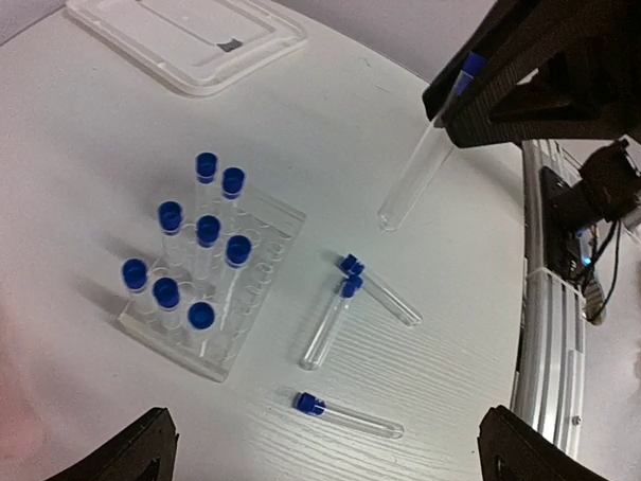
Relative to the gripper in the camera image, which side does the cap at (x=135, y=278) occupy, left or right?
Left.
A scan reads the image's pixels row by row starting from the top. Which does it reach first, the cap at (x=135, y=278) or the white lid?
The white lid.
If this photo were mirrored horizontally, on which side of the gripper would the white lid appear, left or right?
Right.
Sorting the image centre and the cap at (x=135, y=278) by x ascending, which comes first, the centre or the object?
The object.
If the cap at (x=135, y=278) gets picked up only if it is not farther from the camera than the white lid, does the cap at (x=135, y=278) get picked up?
Yes.
